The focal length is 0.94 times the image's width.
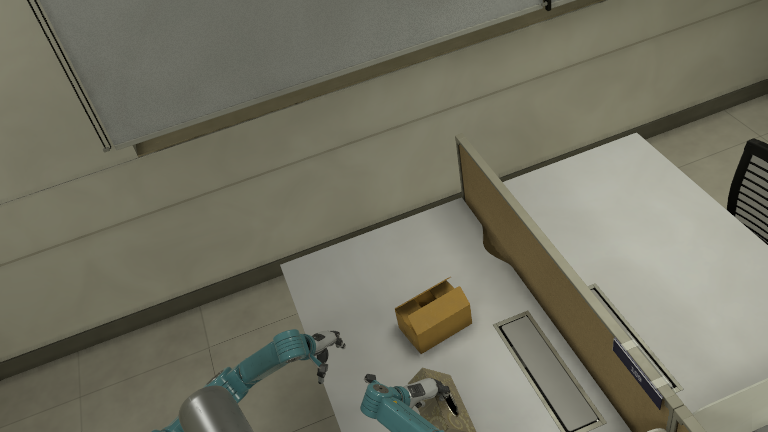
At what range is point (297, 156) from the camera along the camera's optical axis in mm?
3219

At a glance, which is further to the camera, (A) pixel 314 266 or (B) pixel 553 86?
(B) pixel 553 86

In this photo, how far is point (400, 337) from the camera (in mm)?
2265

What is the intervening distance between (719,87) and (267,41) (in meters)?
2.521

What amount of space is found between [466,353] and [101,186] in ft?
5.579

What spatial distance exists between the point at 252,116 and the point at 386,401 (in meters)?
1.662

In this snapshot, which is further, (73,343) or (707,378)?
(73,343)

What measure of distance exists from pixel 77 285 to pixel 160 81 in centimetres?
110.8

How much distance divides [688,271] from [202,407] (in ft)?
5.155

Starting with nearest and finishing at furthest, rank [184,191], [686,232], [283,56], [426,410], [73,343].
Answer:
[426,410], [686,232], [283,56], [184,191], [73,343]

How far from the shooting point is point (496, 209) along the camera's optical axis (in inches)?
93.60

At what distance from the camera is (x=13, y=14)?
247.4 cm

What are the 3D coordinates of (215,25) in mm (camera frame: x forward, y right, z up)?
(2651, -615, 696)

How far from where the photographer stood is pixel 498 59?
3278 mm

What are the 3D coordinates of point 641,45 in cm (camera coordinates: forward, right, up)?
(353.2, 125.3, 83.0)

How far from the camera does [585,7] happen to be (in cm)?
327.4

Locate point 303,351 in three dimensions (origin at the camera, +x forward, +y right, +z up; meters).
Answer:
(1.739, -0.193, -0.325)

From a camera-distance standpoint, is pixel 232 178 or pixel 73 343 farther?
pixel 73 343

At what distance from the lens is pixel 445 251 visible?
2.506 meters

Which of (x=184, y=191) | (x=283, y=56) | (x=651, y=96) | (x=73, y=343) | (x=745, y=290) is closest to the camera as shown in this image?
(x=745, y=290)

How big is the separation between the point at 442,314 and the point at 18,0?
1.765 metres

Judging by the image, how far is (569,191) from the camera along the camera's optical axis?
8.622ft

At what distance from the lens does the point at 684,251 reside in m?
2.337
